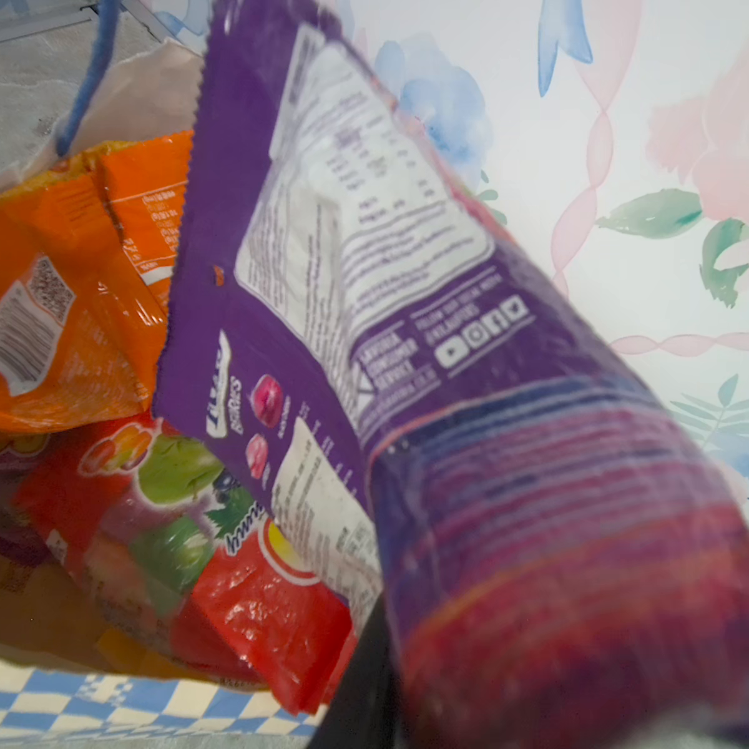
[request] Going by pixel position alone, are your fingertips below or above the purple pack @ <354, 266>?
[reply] Below
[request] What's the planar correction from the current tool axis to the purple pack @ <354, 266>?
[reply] 0.7 inches to the left, 2.7 inches up
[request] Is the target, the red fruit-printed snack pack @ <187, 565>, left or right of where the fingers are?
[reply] Left
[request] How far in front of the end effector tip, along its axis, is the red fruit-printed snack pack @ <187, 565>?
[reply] 1.9 inches
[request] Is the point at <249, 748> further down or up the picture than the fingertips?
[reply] Down
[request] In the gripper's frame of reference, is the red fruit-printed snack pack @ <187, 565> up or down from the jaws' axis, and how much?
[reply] 1.7 inches down
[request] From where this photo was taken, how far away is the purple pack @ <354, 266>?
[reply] 3.3 inches
